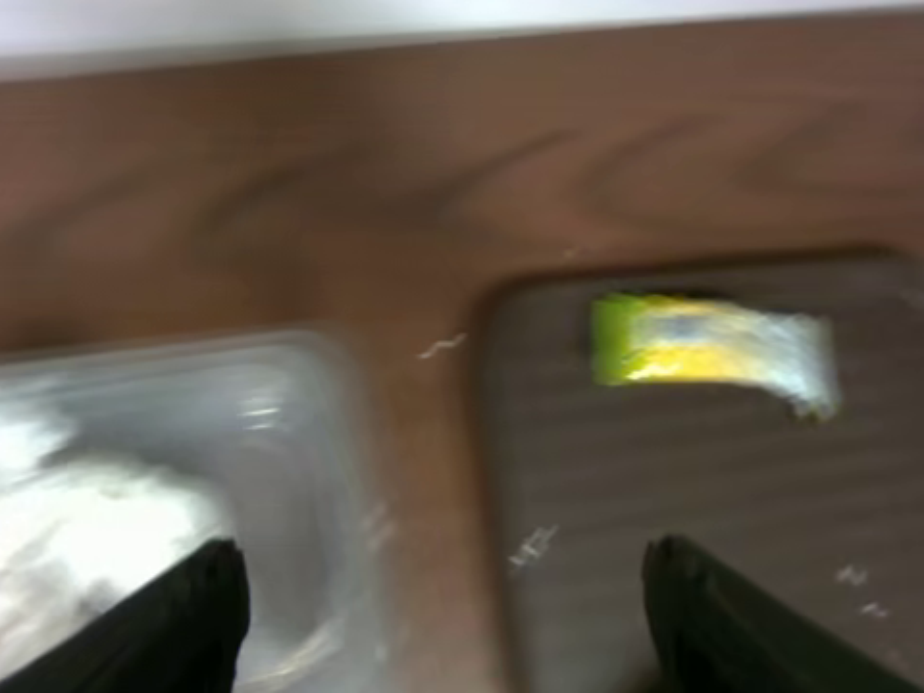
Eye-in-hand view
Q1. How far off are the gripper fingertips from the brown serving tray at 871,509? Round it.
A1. Something like 13 inches.

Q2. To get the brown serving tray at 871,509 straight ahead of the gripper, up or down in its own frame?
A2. It's down in the gripper's frame.

